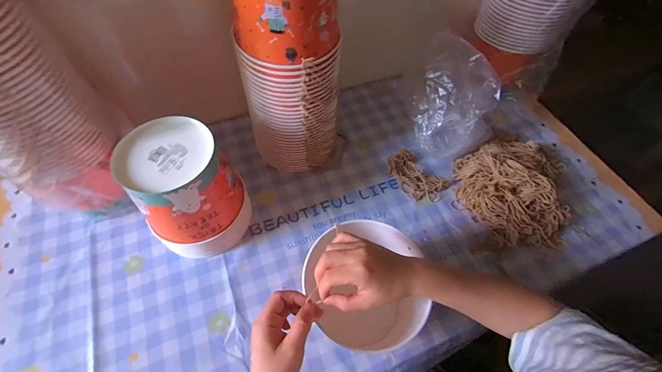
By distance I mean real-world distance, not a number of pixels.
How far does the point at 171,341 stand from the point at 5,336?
246mm

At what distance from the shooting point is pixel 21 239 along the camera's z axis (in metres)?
0.547

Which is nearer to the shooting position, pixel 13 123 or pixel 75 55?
pixel 13 123

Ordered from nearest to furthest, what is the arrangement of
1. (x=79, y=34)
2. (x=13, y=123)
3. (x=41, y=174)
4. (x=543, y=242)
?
(x=13, y=123)
(x=41, y=174)
(x=543, y=242)
(x=79, y=34)

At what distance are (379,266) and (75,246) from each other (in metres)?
0.542

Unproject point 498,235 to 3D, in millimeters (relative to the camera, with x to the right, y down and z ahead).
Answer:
(307, 91, 568)

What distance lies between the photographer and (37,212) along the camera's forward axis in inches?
22.47

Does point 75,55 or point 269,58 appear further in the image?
point 75,55

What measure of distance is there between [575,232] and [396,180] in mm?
361

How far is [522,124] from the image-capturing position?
0.754 meters

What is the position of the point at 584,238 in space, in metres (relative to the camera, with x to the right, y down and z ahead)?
(0.497, 0.104, 0.605)

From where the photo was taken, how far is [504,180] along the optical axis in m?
0.584

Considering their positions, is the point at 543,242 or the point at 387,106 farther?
the point at 387,106

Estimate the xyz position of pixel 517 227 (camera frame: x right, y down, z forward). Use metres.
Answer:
(0.339, 0.076, 0.563)

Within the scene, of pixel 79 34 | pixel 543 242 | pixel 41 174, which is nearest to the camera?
pixel 41 174

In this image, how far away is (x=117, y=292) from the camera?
50.2 centimetres

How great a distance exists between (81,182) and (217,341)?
31.8cm

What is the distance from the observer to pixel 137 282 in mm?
511

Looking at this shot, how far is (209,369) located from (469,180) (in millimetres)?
555

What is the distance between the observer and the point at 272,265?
21.06 inches

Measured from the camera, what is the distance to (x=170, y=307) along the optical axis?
1.610 feet

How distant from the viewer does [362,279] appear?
0.323 metres

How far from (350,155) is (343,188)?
86 millimetres
